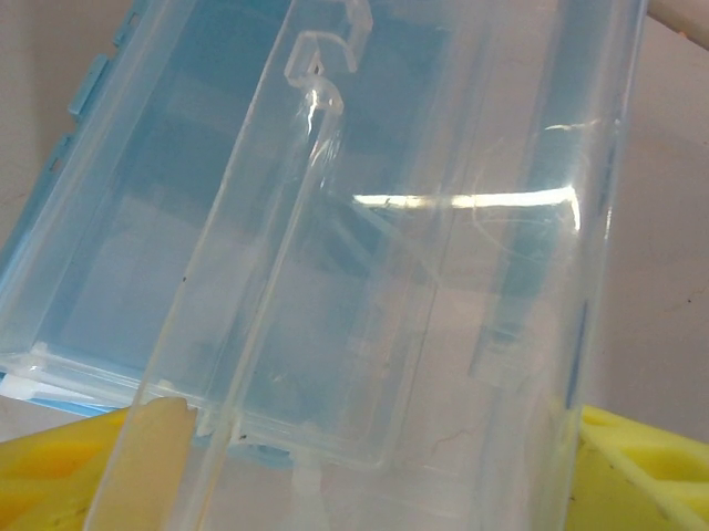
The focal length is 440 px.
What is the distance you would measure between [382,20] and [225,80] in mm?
129

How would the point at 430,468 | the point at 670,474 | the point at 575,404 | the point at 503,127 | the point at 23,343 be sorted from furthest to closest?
the point at 503,127, the point at 575,404, the point at 430,468, the point at 23,343, the point at 670,474

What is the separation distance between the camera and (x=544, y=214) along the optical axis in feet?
1.08

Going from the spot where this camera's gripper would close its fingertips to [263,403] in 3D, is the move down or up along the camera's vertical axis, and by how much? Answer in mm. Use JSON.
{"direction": "down", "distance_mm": 48}

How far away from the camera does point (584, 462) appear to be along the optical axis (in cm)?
7.2

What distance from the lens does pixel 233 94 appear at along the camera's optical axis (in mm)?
282

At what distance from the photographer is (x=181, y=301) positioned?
0.847 ft

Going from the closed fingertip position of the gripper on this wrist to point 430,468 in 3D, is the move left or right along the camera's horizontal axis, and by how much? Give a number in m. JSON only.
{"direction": "right", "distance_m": 0.047}

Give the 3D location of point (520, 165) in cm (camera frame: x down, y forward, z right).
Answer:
(-7.7, 33.4, 12.9)

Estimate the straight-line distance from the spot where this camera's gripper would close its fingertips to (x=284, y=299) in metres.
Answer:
0.18

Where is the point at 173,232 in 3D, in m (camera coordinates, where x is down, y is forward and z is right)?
(-0.020, 0.259, -0.107)

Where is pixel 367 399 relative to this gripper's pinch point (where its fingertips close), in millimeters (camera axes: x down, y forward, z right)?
(49, 174, 8)

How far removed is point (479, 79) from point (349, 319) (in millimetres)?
218

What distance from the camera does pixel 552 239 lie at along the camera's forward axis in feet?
1.07

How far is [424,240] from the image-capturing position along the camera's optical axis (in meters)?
0.30

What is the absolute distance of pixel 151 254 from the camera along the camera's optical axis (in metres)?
0.25

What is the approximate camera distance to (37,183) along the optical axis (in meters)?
0.25

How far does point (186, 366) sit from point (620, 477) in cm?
23.2

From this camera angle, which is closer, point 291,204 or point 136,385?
point 136,385

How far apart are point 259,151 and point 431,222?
0.12 m

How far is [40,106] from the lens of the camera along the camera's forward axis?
0.834 ft

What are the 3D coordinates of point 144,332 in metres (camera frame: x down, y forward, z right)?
(0.039, 0.250, -0.120)

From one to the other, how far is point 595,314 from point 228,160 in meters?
0.28

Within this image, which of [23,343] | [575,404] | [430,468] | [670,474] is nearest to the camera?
[670,474]

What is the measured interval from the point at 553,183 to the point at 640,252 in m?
0.10

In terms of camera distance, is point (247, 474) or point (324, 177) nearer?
point (247, 474)
